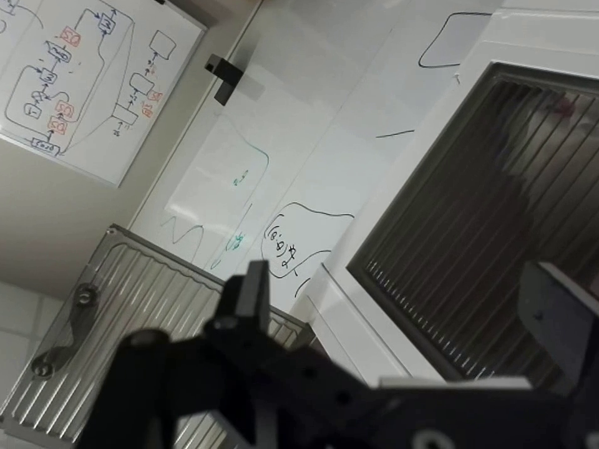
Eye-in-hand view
- Distance from point (423,191) to point (233,345) in metres?
= 0.289
- Along the viewing direction, how far away is point (155,191) in metres?
= 2.611
- What's the depth to point (88,424) in metres?
= 0.084
- How far back from point (259,373) is point (423,191) along the optical axis in metres?
= 0.272
- Which one is closer up, point (580,325) or point (209,266)?
= point (580,325)
- For this image, determine the depth of point (233,345). I need it in metres.
= 0.107
